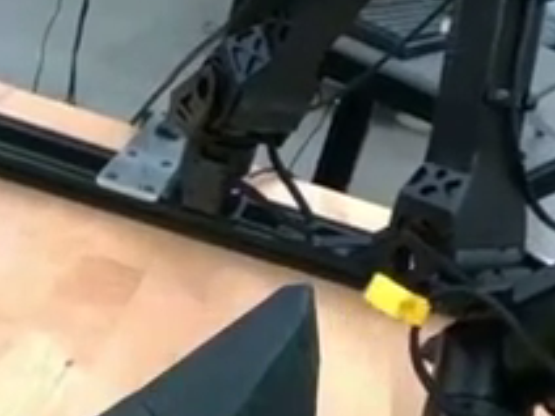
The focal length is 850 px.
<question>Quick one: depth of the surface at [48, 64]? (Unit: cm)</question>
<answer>Maybe 327.4 centimeters.</answer>
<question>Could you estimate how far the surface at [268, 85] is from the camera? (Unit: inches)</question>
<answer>Somewhere near 24.7 inches.</answer>
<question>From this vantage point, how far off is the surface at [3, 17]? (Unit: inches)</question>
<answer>141.6 inches.</answer>
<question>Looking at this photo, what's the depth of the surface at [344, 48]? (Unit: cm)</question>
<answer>115.1 centimeters from the camera.</answer>
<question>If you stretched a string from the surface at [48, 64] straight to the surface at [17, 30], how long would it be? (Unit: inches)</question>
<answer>Estimated: 12.6 inches.</answer>
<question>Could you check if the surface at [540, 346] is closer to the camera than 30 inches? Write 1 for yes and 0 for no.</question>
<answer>1</answer>
